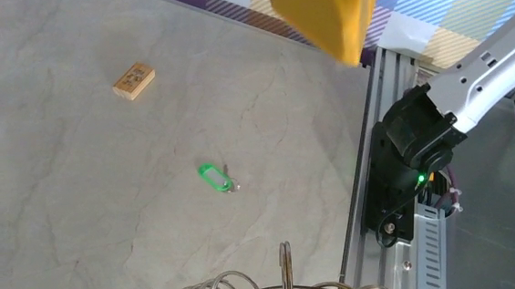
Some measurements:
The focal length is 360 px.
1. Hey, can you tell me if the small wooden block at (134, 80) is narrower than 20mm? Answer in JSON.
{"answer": false}
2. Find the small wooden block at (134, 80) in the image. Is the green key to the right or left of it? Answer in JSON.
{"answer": "right"}
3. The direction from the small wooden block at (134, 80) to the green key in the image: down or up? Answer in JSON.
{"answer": "down"}
